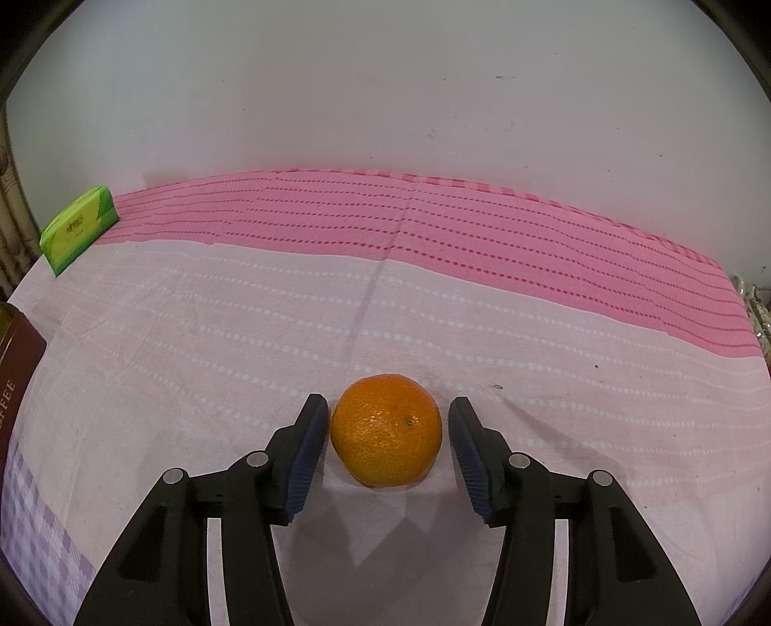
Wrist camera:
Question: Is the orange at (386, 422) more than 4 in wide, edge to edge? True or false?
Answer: false

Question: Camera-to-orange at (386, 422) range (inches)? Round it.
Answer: 4

